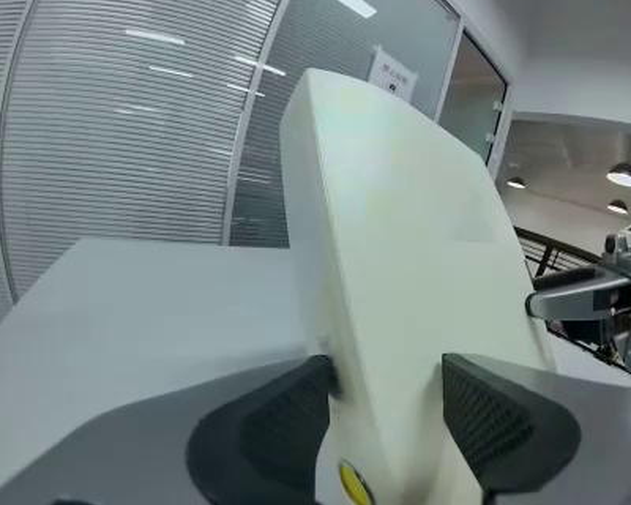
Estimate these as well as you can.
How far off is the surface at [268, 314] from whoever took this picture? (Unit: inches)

13.9 in

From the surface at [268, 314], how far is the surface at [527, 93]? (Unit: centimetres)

244.1 cm

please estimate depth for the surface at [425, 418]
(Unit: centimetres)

8.6 cm

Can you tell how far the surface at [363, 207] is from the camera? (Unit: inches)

4.1 in

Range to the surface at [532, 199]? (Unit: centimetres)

348.2 cm

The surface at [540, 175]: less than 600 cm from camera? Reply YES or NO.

YES

